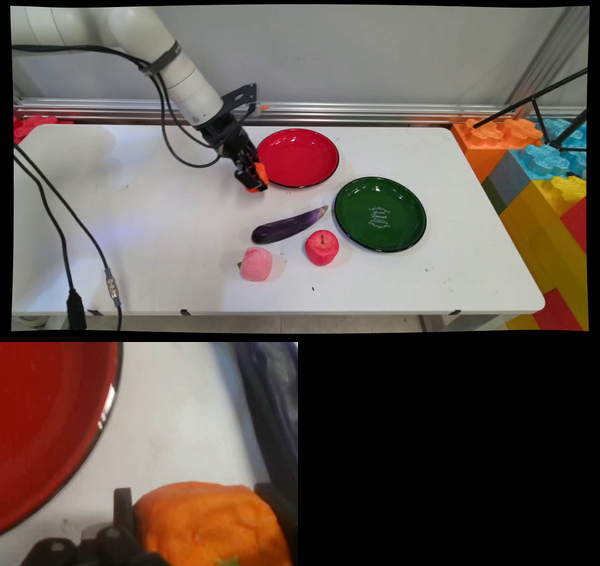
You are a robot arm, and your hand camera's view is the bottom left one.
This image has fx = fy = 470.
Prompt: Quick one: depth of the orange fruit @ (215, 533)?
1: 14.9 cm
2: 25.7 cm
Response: 1

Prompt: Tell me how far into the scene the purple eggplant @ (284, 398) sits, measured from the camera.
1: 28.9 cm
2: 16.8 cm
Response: 1

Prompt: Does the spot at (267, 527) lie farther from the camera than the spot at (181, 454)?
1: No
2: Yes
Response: 1

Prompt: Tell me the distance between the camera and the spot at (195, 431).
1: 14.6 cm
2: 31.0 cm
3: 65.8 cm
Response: 2

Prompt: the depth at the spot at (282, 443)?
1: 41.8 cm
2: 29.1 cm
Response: 2

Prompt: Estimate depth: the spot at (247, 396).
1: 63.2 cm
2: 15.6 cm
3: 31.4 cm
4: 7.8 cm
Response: 3

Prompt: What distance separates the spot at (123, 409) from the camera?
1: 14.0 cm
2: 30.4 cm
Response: 2

